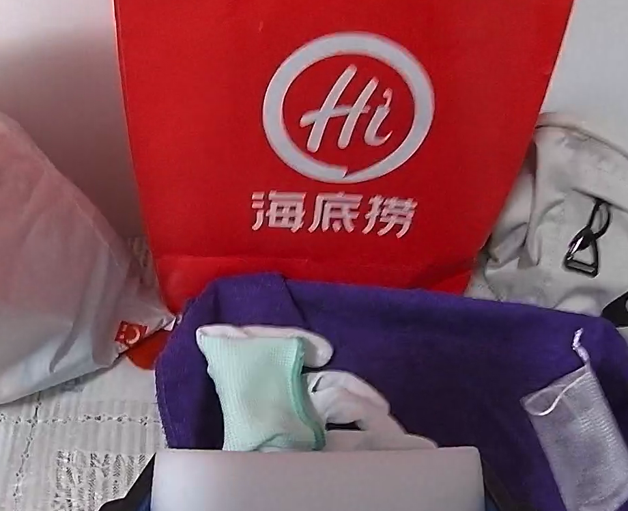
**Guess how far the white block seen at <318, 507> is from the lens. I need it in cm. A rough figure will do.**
8

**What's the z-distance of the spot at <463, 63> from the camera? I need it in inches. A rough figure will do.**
7

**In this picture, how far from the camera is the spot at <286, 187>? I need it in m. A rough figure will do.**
0.23

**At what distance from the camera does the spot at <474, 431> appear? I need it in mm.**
242

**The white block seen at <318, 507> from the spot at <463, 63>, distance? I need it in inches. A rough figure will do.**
8

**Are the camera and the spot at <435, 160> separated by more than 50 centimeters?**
No

